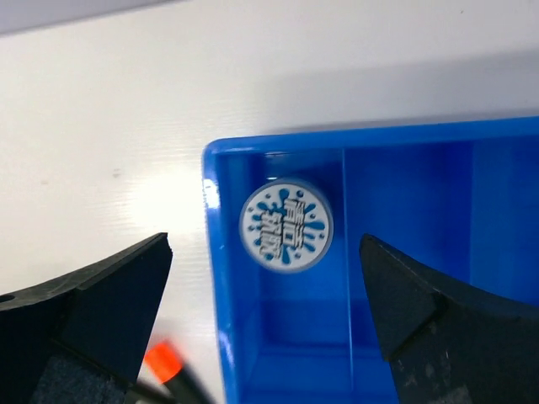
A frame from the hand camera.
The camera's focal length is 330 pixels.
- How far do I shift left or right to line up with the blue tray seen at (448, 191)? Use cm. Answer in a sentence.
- I'd say 14.1 cm to the right.
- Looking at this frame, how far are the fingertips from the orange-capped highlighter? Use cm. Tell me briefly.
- 24.5 cm in a straight line.
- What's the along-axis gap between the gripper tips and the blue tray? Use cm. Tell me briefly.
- 9.3 cm from the fingertips.
